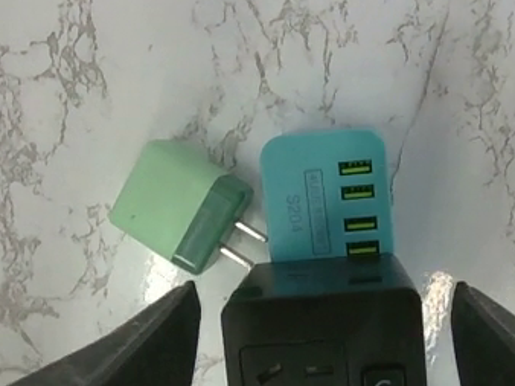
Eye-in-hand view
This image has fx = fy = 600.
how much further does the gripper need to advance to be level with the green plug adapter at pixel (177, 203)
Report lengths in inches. about 3.0 inches
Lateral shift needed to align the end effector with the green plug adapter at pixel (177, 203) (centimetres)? 5.9 centimetres left
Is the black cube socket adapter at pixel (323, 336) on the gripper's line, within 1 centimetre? no
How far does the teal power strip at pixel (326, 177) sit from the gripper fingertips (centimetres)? about 8.6 centimetres
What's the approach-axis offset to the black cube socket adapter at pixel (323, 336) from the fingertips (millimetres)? about 6 millimetres
